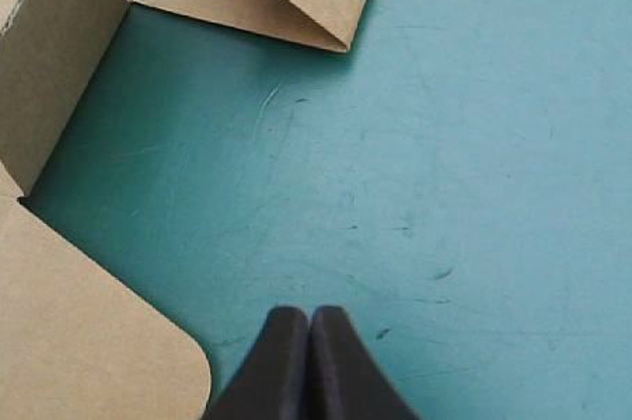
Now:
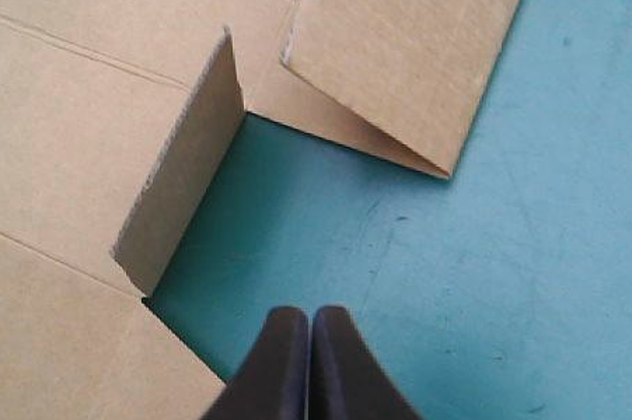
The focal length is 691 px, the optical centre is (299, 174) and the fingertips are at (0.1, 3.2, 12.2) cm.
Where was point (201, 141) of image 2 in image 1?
[74, 6]
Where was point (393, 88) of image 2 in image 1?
out of view
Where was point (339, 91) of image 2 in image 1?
out of view
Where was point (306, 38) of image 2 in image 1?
out of view
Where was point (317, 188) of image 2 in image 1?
[211, 77]
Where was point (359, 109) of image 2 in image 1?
out of view
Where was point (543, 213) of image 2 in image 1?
[442, 84]
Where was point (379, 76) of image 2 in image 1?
out of view
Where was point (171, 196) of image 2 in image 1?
[41, 62]
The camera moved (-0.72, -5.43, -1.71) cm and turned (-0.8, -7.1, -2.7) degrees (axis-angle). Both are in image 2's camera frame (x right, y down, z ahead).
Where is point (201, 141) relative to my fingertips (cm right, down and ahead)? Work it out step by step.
Match in image 1: (74, 6)
Lens distortion: small
Without the rotation = (74, 6) rotated by (0.8, 7.1, 2.7) degrees = (173, -7)
Disparity in y = -7 - 141 = -148 px
Pixels from centre = -7 - 174 = -181 px
Depth = (focal length * move down - pixels from centre * move ahead) / disparity = (691 * (-5.43) - (-181) * (-1.71)) / (-148) = (-3752.13 - 309.51) / (-148) = -4061.64 / (-148) = 27.4 cm
Right of the camera = (x - centre x) * depth / focal length = (201 - 299) * 27.4 / 691 = -3.9 cm
Down from the camera = (y - centre y) * depth / focal length = (141 - 174) * 27.4 / 691 = -1.3 cm
Offset = (right, down, depth) - fingertips = (-3.9, -1.3, 27.4) - (0.1, 3.2, 12.2) = (-4.0, -4.5, 15.2) cm
Between the fingers? no
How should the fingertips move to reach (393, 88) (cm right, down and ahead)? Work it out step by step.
Match in image 1: out of view, so can't triangulate
Depth: about 27.1 cm
Right of the camera = (x - centre x) * depth / focal length = (393 - 299) * 27.1 / 691 = 3.7 cm
Down from the camera = (y - centre y) * depth / focal length = (88 - 174) * 27.1 / 691 = -3.4 cm
Offset = (right, down, depth) - fingertips = (3.7, -3.4, 27.1) - (0.1, 3.2, 12.2) = (3.6, -6.6, 14.9) cm
Between the fingers? no
